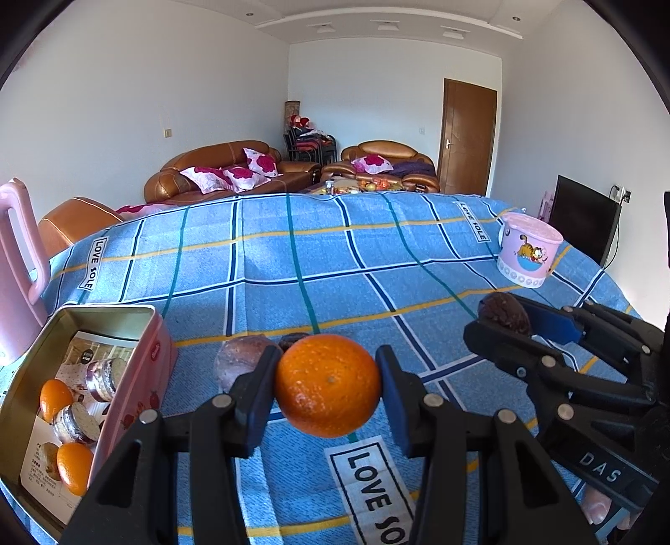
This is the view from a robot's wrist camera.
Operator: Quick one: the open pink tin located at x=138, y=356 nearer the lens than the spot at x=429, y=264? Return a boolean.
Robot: True
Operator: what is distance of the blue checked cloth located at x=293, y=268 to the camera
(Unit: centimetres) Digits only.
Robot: 29.6
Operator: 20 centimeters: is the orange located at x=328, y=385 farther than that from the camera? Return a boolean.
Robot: False
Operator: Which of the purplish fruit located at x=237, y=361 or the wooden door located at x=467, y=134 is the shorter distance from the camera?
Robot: purplish fruit
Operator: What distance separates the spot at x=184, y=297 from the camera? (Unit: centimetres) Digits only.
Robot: 25.0
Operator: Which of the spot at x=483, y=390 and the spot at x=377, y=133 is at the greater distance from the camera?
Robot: spot at x=377, y=133
